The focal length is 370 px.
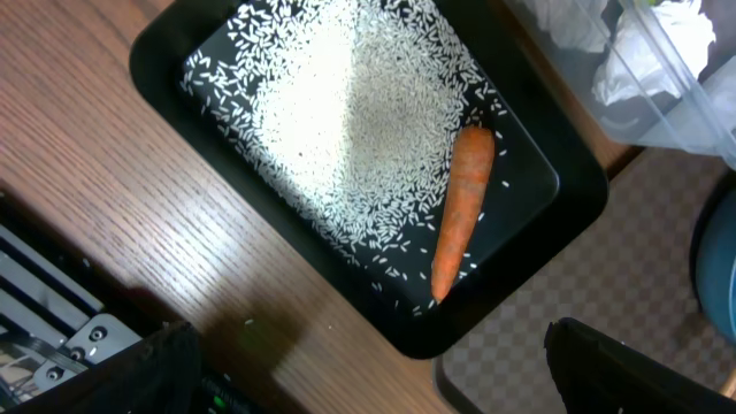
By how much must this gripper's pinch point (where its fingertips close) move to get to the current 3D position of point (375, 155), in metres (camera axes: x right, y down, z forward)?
(0.004, -0.071, 0.171)

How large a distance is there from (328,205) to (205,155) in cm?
8.7

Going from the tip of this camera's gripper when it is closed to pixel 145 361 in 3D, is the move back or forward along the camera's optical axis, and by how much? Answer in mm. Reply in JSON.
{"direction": "back", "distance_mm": 21}

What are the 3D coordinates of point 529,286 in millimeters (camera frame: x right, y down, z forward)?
(129, 65, 303)

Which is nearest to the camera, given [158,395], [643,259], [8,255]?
[158,395]

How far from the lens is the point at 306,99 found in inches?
9.94

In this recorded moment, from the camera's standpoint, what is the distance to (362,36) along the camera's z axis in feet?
0.818

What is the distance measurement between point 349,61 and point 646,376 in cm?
23.5

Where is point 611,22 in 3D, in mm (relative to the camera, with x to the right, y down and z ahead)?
(127, -98, 195)

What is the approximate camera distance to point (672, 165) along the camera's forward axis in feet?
0.988

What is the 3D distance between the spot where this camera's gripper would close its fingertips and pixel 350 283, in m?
0.183

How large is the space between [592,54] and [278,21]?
0.649ft

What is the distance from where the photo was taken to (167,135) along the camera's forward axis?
0.248m

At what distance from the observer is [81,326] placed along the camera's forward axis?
241 millimetres

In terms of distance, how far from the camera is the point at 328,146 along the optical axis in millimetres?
261

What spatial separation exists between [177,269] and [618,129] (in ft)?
1.091

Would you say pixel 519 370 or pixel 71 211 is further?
pixel 519 370

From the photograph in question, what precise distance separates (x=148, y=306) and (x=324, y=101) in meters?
0.194

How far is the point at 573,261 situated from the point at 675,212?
0.323ft

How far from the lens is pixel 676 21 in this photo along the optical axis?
25.8 centimetres

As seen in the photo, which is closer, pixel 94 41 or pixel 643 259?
pixel 94 41

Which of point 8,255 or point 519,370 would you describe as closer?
point 8,255

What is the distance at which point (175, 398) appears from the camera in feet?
0.279

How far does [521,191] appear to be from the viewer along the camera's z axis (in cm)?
28.7

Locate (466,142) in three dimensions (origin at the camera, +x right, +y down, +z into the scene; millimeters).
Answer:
(64, -44, 250)

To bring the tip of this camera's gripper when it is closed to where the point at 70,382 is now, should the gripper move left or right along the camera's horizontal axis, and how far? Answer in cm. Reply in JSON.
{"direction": "left", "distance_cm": 5.0}

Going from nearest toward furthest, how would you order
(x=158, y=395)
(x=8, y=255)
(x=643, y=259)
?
(x=158, y=395), (x=8, y=255), (x=643, y=259)
